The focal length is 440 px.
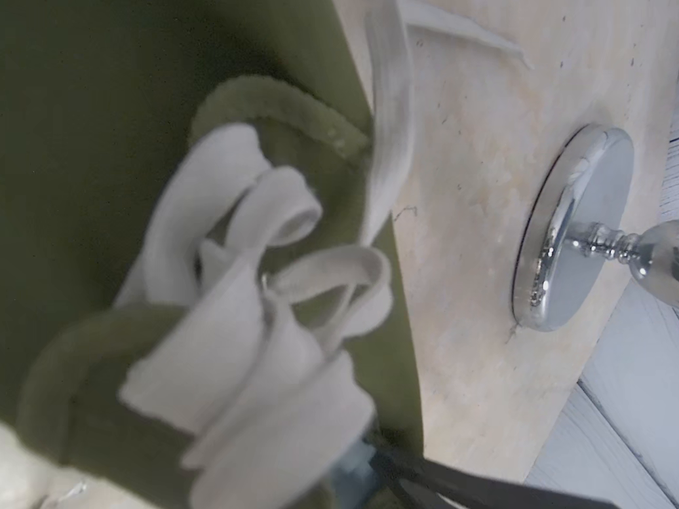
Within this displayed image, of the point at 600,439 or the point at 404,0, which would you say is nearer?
the point at 404,0

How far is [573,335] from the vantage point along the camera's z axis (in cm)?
54.7

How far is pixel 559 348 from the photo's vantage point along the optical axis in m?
0.516

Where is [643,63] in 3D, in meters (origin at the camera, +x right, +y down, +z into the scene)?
(0.238, -0.139, 0.404)

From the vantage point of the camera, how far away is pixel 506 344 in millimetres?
376

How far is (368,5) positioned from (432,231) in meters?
0.107

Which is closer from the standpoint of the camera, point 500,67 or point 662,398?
point 500,67

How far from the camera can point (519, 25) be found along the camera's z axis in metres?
0.237

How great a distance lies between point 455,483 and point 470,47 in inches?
6.60

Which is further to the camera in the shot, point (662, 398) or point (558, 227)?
point (662, 398)

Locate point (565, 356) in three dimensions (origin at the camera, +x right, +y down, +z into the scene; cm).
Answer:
(27.1, 12.0, 55.8)

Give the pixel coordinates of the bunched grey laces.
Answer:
(246, 345)

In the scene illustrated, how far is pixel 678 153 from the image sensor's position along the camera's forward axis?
579mm

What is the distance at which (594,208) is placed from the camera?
341mm

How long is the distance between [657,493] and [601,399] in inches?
5.10

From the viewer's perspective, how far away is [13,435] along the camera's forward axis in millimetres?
98

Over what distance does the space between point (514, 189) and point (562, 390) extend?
1.410 ft

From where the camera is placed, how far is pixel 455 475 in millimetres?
138
